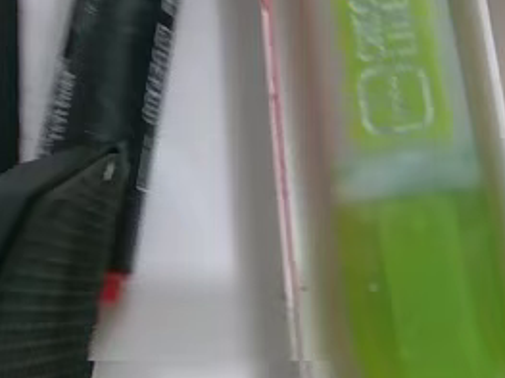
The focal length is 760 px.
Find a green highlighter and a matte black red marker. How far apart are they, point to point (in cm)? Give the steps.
Green highlighter: at (421, 250), depth ≈ 11.4 cm
Matte black red marker: at (120, 39), depth ≈ 12.4 cm
Gap in the image plane ≈ 5.8 cm
Depth gap = 12.4 - 11.4 = 1.0 cm
Distance = √(gap in the image plane² + depth gap²) = √(5.8² + 1.0²) = 5.9 cm
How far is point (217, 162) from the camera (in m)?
0.14
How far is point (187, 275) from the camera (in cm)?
13.2
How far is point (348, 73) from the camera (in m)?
0.12
